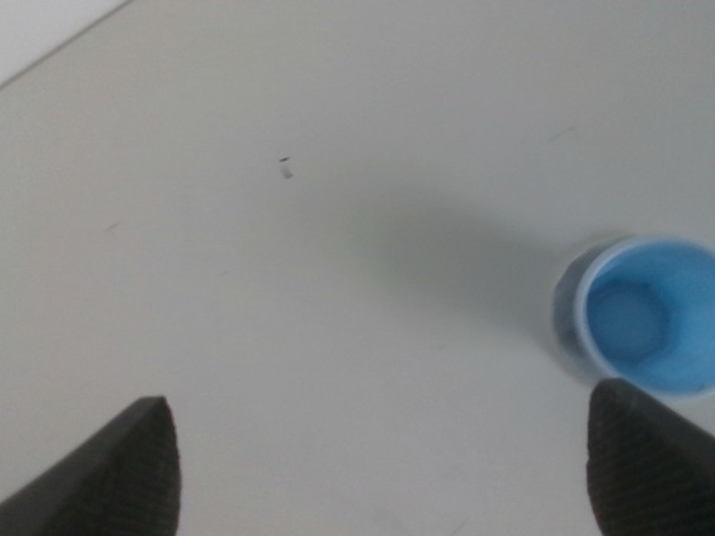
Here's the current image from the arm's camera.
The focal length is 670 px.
How far forward, along the gripper's axis, is the cup at (668, 316) from the tips of the jaws?
A. 22.3 centimeters
B. 4.9 centimeters
C. 10.5 centimeters
D. 47.3 centimeters
=> A
Looking at the image, does the cup at (668, 316) sit to the right of the end effector?
A. No
B. Yes
=> B
